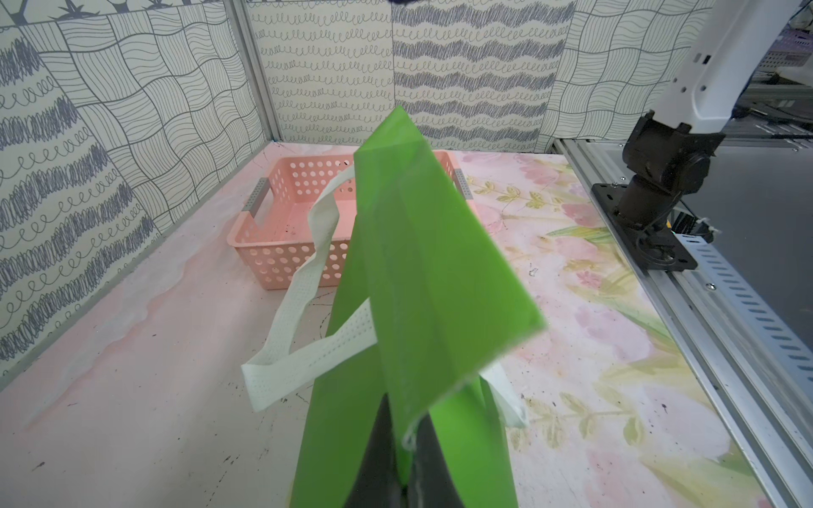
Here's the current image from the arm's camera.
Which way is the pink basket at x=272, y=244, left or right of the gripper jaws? left
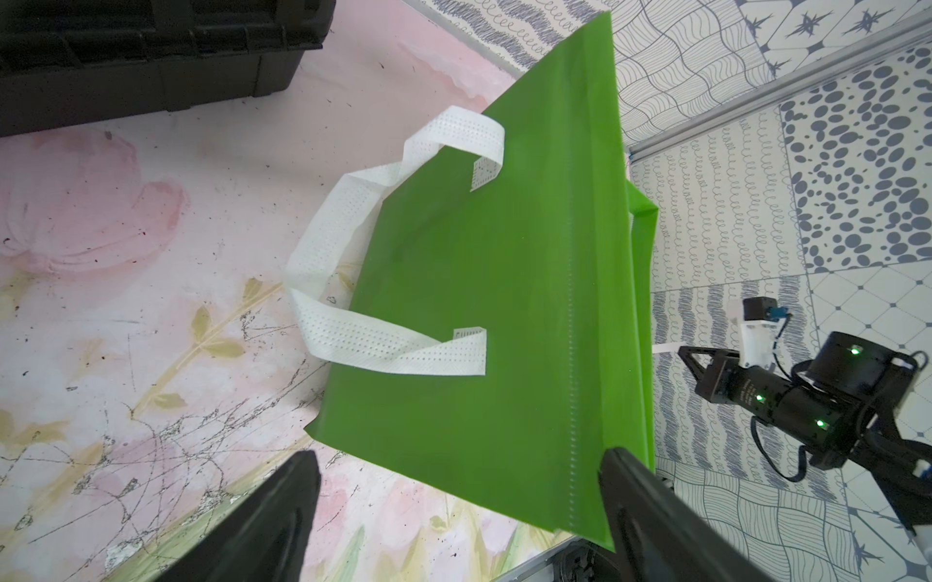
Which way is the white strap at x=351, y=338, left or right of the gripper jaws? left
